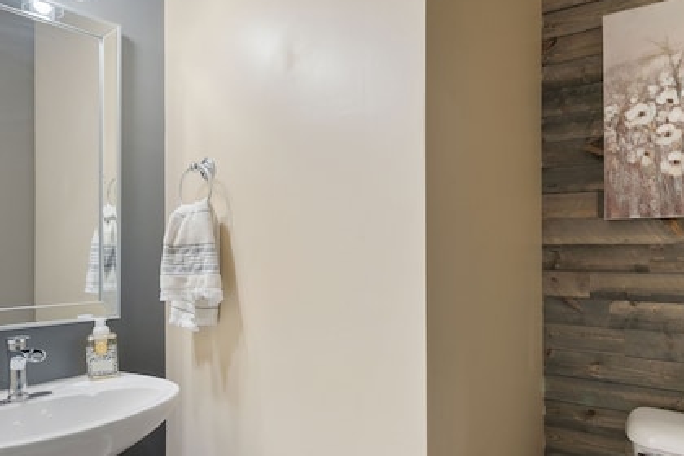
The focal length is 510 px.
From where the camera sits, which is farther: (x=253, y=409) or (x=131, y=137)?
(x=131, y=137)

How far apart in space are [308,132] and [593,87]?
948 mm

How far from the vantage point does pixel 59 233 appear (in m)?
1.66

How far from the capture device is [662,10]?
1.46 meters

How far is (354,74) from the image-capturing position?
4.33 ft

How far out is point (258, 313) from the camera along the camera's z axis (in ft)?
5.07

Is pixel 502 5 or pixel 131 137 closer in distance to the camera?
pixel 502 5

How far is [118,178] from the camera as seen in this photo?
178 centimetres

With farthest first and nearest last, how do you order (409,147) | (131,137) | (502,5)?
(131,137) > (502,5) > (409,147)

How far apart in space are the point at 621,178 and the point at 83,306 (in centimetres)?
173

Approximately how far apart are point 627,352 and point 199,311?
1342 millimetres

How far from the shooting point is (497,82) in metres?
1.47

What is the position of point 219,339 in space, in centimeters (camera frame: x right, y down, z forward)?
(-39, 36, 167)

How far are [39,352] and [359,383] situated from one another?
92cm

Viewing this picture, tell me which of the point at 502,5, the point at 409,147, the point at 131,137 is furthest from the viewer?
the point at 131,137

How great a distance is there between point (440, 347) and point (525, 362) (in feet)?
1.79

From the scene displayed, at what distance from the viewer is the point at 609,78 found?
1.54 meters

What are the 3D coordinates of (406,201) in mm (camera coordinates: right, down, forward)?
(155, -63, 1197)

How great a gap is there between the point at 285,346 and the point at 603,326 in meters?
1.00

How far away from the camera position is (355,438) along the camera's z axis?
1.29 m

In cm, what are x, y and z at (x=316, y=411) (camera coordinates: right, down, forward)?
(-7, 50, 138)

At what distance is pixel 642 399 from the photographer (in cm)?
147
